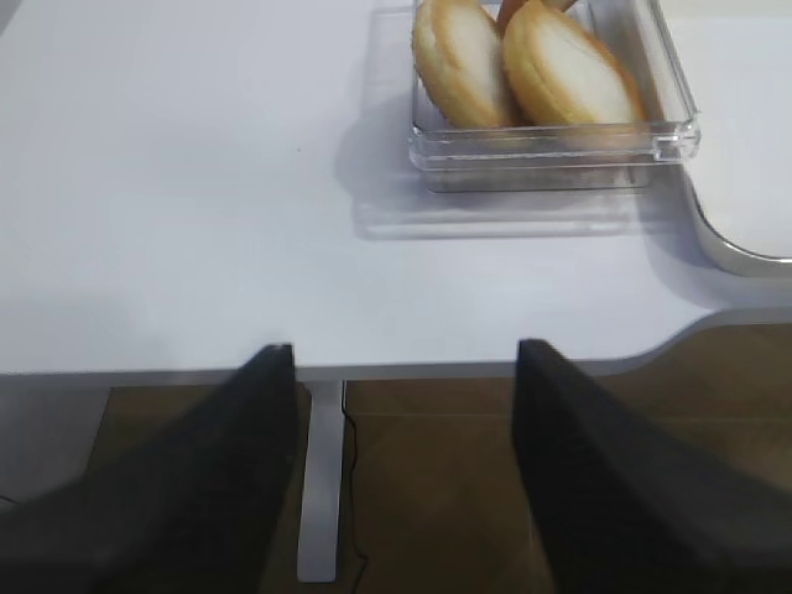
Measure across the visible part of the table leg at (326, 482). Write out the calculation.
Actual span ≈ 6.0 cm
Edge pixels: (304, 481), (340, 483)
Apparent span = √((340 − 304)² + (483 − 481)²) = 36 px
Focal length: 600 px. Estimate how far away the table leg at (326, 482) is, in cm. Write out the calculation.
Distance from the camera = focal length × actual span / apparent span = 600 × 6.0 / 36 = 100.0 cm
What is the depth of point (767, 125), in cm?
36.5
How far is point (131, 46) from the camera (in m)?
0.45
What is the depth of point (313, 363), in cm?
29.9
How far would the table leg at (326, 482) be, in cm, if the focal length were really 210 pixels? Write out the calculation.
Distance from the camera = focal length × actual span / apparent span = 210 × 6.0 / 36 = 35.0 cm
